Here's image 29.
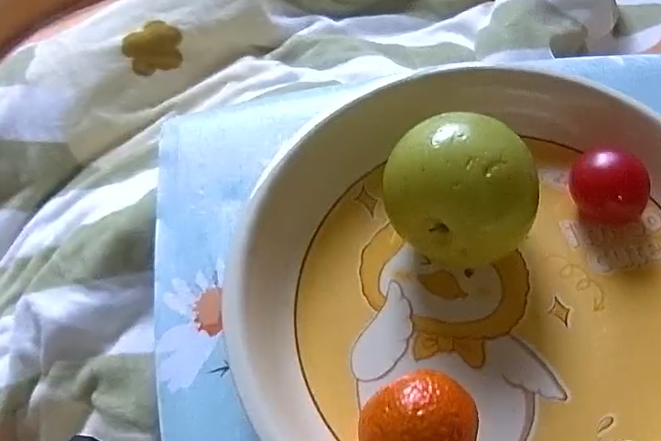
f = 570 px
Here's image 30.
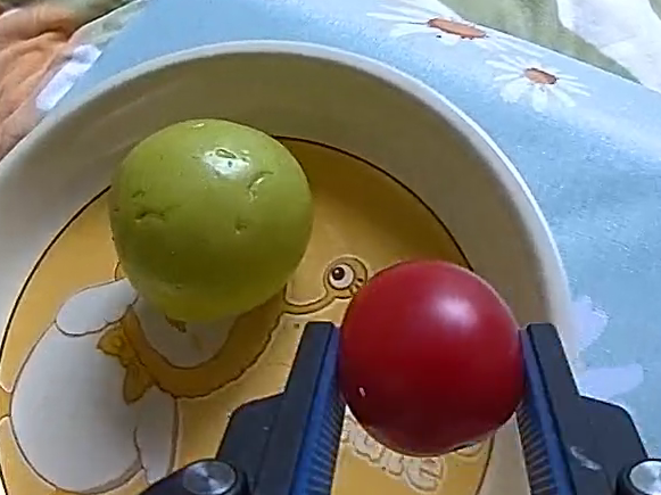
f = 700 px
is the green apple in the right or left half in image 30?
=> left
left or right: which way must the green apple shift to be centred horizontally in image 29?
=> left
